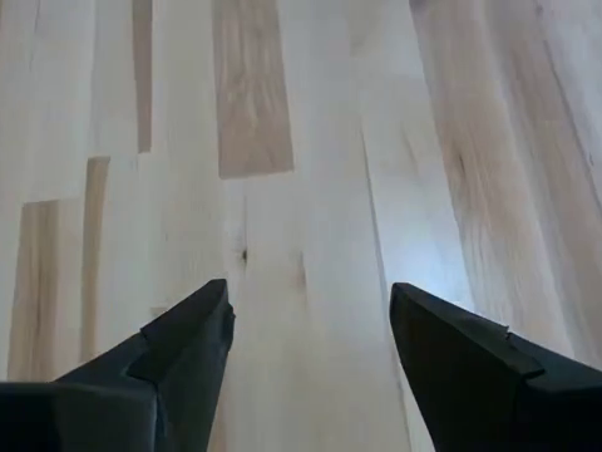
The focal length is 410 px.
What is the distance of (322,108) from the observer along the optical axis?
256 mm

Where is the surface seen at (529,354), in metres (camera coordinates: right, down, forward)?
(0.036, 0.020, 0.066)

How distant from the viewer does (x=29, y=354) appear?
0.734 ft

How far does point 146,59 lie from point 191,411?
265mm

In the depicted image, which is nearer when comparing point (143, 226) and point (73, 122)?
point (143, 226)

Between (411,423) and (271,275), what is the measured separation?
0.341 ft

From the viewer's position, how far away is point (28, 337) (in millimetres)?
227

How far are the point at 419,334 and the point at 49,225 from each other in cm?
24.2

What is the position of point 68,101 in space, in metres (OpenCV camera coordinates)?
(-0.160, -0.086, 0.269)

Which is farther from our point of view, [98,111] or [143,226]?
[98,111]

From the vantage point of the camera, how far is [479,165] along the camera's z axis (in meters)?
0.240

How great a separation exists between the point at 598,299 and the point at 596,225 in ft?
0.132

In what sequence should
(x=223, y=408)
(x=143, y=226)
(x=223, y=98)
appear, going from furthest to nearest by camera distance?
1. (x=223, y=98)
2. (x=143, y=226)
3. (x=223, y=408)

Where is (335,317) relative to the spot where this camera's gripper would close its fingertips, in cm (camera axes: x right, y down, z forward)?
(1.4, 3.0, 11.2)

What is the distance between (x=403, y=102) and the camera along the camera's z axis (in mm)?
254

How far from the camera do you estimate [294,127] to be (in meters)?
0.254

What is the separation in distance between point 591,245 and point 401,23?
17.5cm

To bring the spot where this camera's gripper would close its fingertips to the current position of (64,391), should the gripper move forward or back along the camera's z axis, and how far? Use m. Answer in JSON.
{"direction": "back", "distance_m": 0.070}

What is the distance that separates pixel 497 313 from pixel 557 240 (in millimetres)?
53

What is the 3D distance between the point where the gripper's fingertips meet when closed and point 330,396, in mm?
122

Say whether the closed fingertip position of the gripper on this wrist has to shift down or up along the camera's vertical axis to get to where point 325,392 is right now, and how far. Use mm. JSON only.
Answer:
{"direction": "down", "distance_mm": 67}

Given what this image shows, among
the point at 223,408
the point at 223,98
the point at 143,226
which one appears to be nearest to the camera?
the point at 223,408

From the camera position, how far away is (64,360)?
22.2 cm

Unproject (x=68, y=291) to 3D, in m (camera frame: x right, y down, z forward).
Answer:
(-0.138, 0.039, 0.233)

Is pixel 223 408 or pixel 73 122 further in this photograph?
pixel 73 122

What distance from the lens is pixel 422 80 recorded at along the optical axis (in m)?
0.258

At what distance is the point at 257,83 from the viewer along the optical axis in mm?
264
